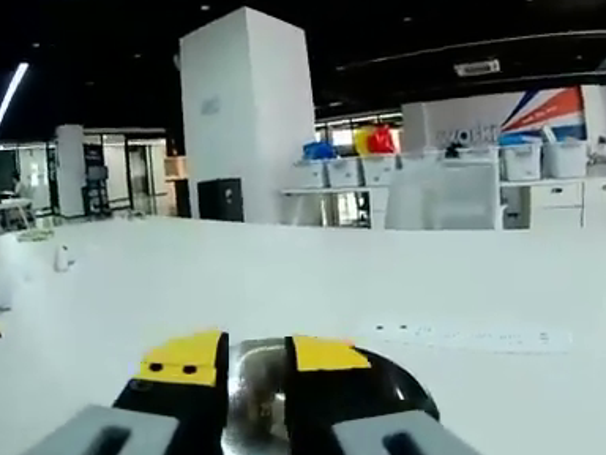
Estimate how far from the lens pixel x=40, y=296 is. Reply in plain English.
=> In this image, the depth of pixel x=40, y=296 is roughly 52.5 centimeters.
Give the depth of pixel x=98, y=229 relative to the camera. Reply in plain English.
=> The distance between the lens and pixel x=98, y=229 is 132.0 centimeters.
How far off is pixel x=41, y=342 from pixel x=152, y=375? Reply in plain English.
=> The 3D distance between pixel x=152, y=375 and pixel x=41, y=342 comes to 46.7 centimeters.
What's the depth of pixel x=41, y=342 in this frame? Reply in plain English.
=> From where the picture was taken, pixel x=41, y=342 is about 36.1 centimeters away.
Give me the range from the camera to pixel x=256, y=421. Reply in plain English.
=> From the viewpoint of this photo, pixel x=256, y=421 is 21.4 centimeters away.
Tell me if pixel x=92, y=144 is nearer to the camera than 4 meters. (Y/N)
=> N
